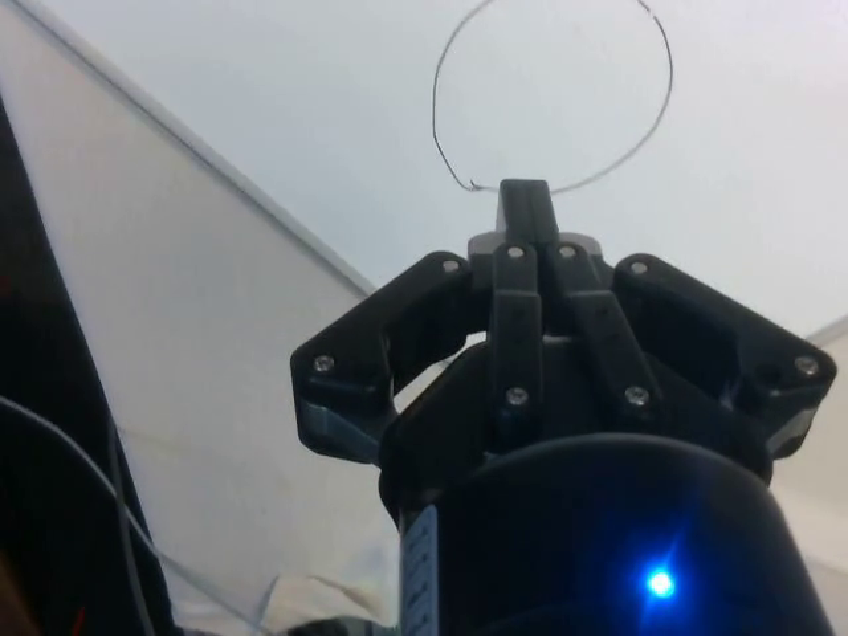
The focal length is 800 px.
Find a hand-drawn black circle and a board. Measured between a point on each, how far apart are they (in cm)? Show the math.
Hand-drawn black circle: pixel (554, 92), depth: about 49.4 cm
Board: pixel (742, 171), depth: about 52.3 cm
Difference in the image plane: about 13.3 cm
Depth difference = 52.3 - 49.4 = 2.9 cm
Straight-line distance = sqrt(difference in the image plane^2 + depth difference^2) = sqrt(13.3^2 + 2.9^2) = 13.6 cm
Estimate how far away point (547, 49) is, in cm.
47.7
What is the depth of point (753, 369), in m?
0.15
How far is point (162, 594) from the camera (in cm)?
91.3
